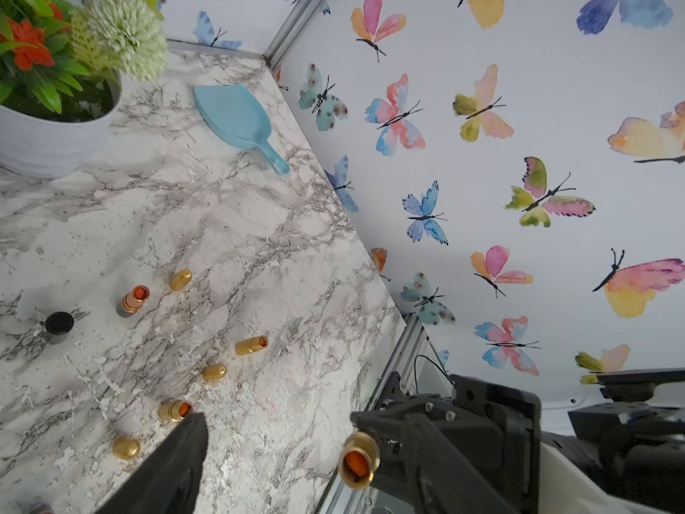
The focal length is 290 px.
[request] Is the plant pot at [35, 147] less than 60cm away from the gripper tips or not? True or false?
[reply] true
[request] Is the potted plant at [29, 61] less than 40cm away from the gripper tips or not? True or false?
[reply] true
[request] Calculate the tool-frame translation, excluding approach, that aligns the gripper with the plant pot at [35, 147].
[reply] 23.7cm left, 5.8cm up
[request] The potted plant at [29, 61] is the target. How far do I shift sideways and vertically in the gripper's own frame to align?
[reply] 19.5cm left, 11.5cm up
